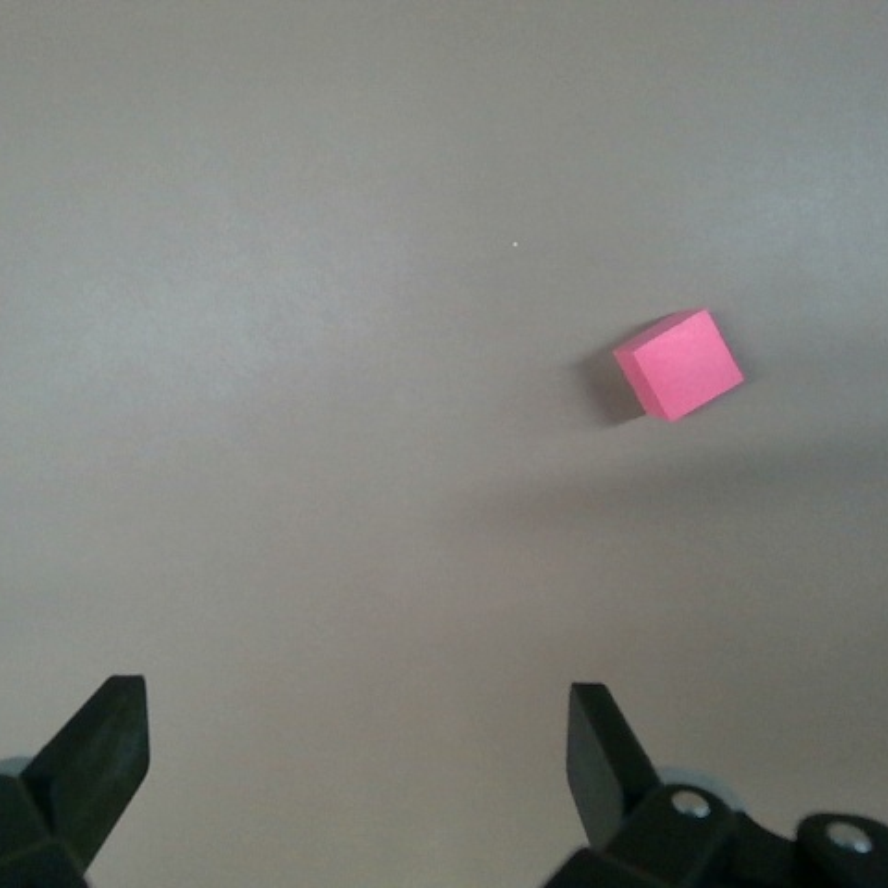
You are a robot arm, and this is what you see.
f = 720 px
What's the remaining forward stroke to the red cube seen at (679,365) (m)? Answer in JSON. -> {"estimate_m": 0.355}
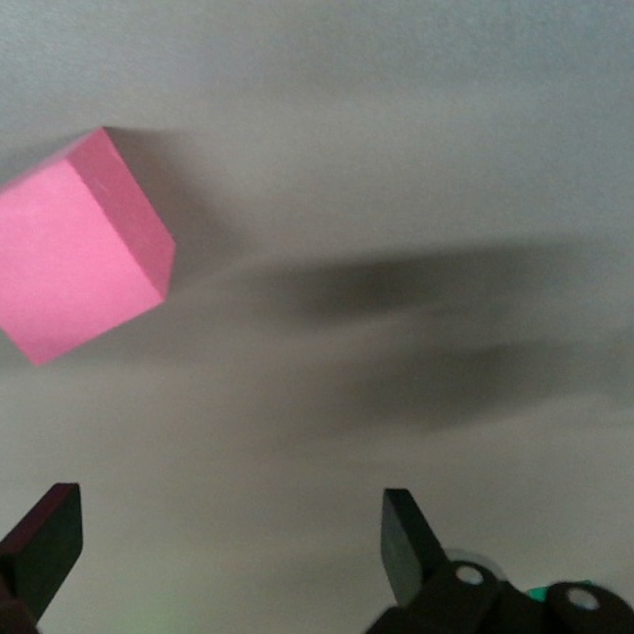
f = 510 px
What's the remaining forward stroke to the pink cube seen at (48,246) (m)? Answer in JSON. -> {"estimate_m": 0.017}
